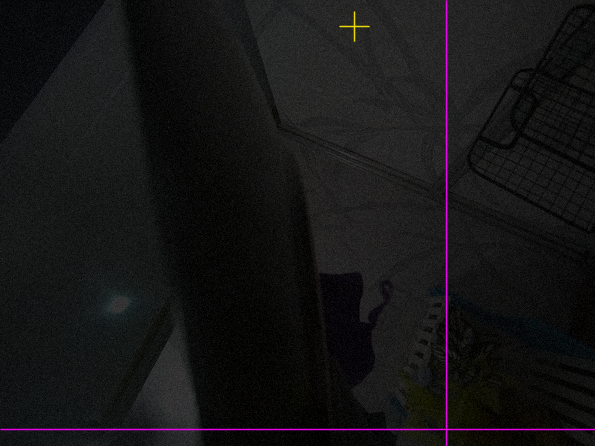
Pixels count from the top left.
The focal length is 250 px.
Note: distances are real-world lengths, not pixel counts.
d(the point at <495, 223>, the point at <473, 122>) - 0.352 m
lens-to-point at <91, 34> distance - 1.233 m
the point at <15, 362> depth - 1.419 m
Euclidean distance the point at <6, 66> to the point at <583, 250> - 2.526 m
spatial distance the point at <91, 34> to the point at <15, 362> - 1.704 m
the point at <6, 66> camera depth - 1.343 m
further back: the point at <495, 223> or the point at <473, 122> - The point at <495, 223>
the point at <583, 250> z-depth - 0.638 m
